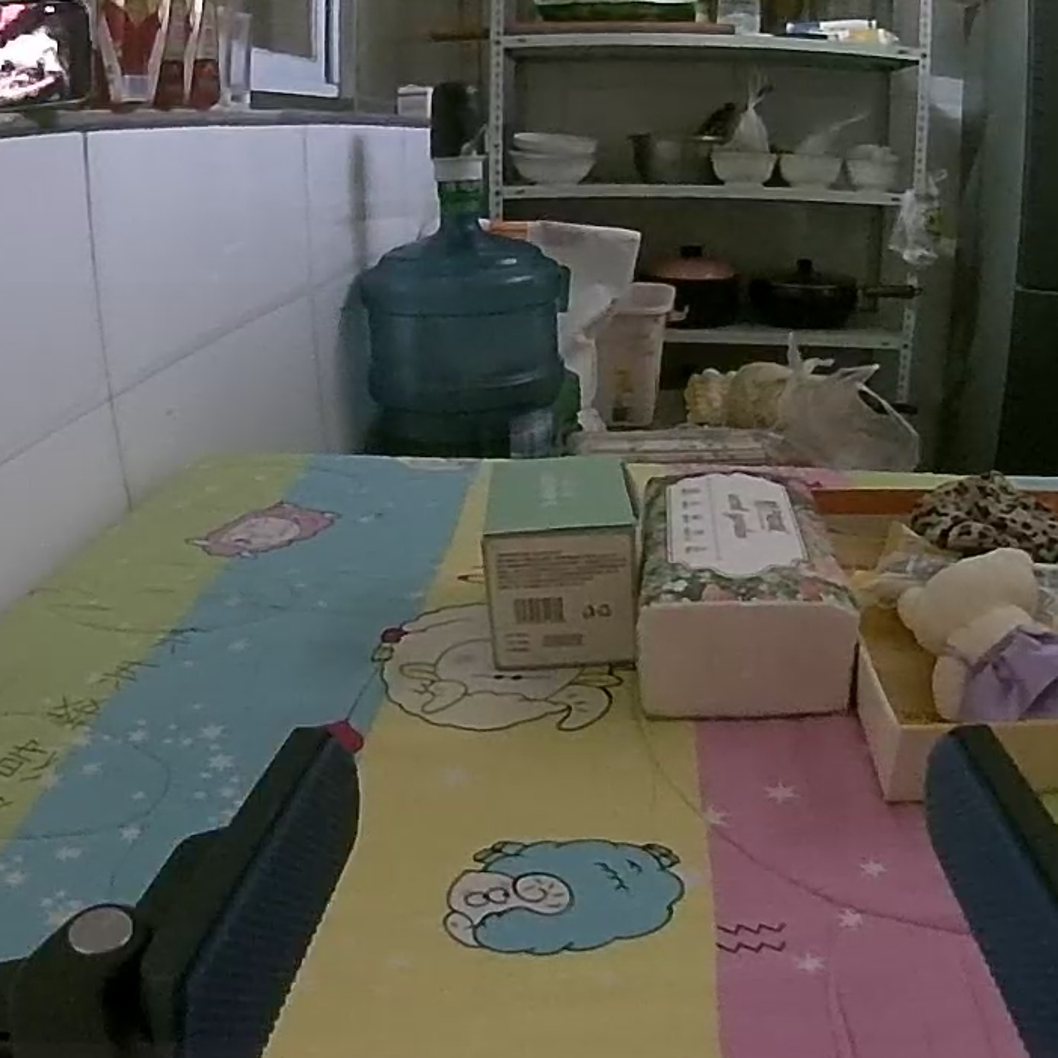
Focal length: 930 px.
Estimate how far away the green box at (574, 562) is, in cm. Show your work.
True size ≈ 6.4 cm
Endpoints: (483, 562), (636, 562)
Apparent size = 636 − 483 = 153 px
Distance = focal length × true size / apparent size = 930 × 6.4 / 153 = 38.9 cm
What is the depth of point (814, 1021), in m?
0.226
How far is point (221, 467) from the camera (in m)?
0.647
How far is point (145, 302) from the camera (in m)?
0.618
